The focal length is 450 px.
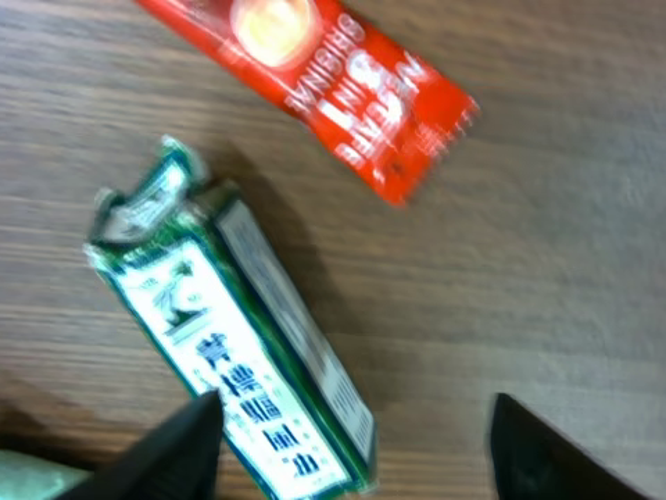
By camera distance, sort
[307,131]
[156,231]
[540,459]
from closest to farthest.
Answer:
[540,459] → [156,231] → [307,131]

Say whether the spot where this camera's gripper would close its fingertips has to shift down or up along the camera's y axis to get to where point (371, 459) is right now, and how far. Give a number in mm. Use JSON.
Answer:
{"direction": "down", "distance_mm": 27}

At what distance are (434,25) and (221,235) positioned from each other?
2.98 inches

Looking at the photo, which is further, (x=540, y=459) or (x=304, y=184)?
(x=304, y=184)

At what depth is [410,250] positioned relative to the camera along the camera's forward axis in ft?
0.445

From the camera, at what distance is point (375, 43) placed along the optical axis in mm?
107

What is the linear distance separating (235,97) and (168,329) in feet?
0.201

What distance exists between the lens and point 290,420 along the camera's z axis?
0.117 metres

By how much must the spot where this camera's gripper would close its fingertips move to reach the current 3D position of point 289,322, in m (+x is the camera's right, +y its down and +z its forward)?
(-0.016, -0.016, 0.024)

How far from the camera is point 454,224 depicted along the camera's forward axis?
0.436 feet

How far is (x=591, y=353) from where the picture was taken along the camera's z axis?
0.150 meters

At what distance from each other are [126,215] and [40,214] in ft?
0.131

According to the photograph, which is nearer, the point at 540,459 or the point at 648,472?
the point at 540,459

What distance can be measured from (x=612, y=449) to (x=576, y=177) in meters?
0.110

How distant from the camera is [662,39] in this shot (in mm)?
115

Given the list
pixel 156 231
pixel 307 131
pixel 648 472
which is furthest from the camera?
pixel 648 472

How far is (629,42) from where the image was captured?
115 millimetres

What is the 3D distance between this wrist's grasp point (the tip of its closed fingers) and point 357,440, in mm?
39

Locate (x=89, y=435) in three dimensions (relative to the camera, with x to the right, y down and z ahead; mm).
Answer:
(-83, 63, 157)

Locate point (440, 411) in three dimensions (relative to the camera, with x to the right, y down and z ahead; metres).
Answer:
(0.038, 0.057, 0.157)

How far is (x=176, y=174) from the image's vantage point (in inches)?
4.22

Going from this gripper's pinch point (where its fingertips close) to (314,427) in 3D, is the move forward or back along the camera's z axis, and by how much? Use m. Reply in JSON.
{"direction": "forward", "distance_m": 0.023}

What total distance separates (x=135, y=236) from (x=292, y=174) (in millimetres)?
45

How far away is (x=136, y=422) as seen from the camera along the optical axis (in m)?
0.156

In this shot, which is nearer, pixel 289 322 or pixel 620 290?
pixel 289 322

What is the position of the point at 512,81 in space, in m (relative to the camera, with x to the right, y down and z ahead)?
(0.049, -0.046, 0.119)

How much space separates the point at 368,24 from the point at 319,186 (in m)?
0.044
